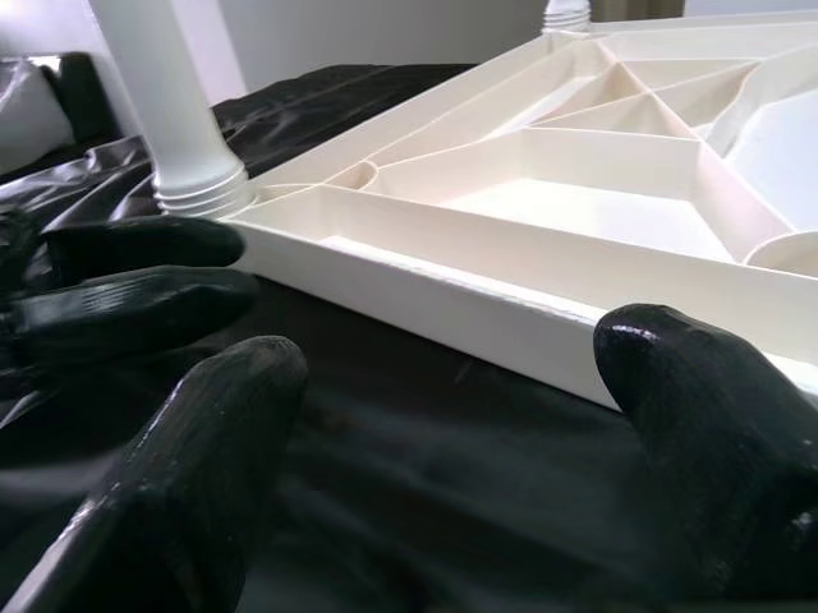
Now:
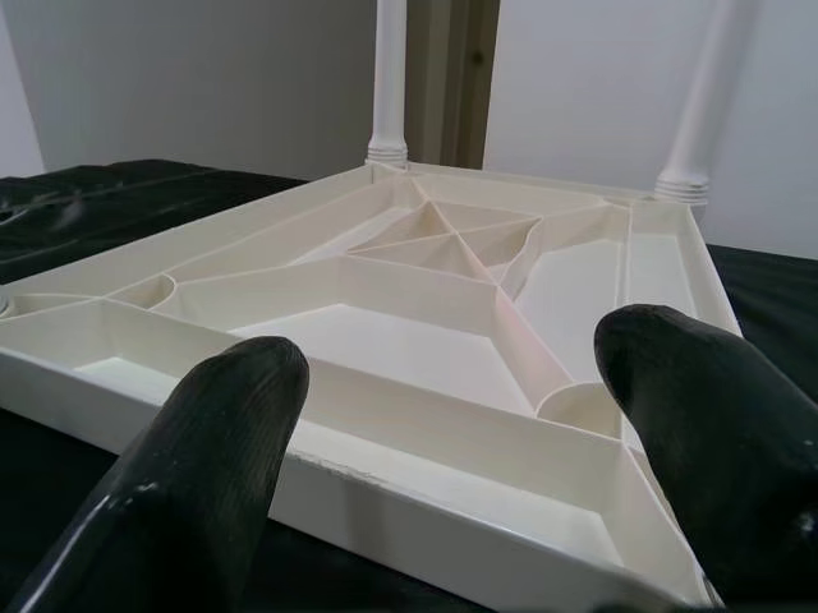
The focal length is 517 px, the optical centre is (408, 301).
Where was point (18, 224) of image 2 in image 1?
[241, 136]
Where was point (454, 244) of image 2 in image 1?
[649, 104]
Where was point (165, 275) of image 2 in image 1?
[366, 161]
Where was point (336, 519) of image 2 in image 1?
[536, 353]
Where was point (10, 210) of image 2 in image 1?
[234, 127]
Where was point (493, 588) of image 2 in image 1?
hidden
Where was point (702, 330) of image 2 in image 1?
on the gripper
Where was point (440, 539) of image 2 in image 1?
hidden
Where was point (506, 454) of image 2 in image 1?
[707, 300]
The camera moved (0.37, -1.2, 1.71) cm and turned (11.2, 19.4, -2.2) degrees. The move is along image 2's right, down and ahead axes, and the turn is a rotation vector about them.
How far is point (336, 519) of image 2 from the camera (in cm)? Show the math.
Match in image 1: (536, 353)
Lens distortion: small
With the camera's turn undone = (536, 353) rotated by (-11.2, -19.4, 2.2) degrees = (355, 458)
Shift in y = 458 - 519 = -61 px
Pixels from centre = 458 - 301 = 157 px
Depth = (focal length * move down - pixels from centre * move ahead) / shift = (517 * (-1.2) - 157 * 1.71) / (-61) = (-620.4 - 268.47) / (-61) = -888.87 / (-61) = 14.6 cm
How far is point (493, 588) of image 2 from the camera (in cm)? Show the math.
Match in image 1: hidden, so can't triangulate
Estimated depth ≈ 13.0 cm
